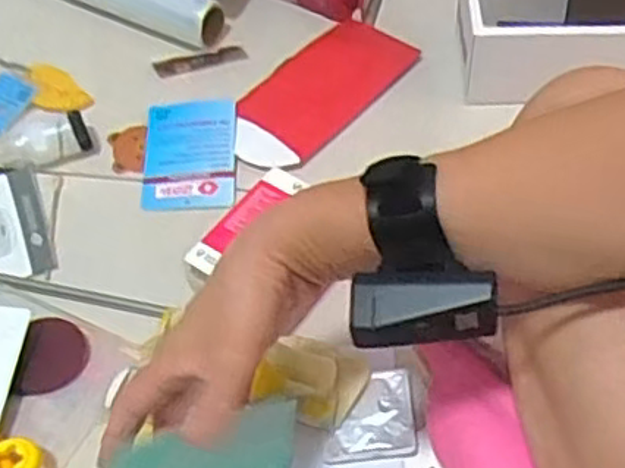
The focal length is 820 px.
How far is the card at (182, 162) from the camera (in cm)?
66.5
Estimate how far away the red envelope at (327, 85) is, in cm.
70.7
